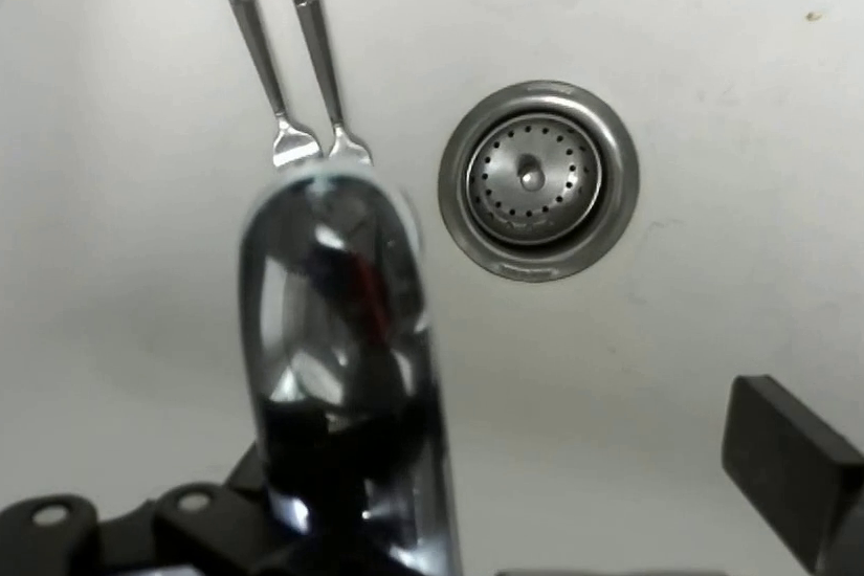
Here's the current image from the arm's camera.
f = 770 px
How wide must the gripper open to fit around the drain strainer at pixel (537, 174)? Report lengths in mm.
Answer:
Approximately 112 mm.
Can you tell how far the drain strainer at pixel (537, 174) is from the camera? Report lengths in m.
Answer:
Depth: 0.445 m.
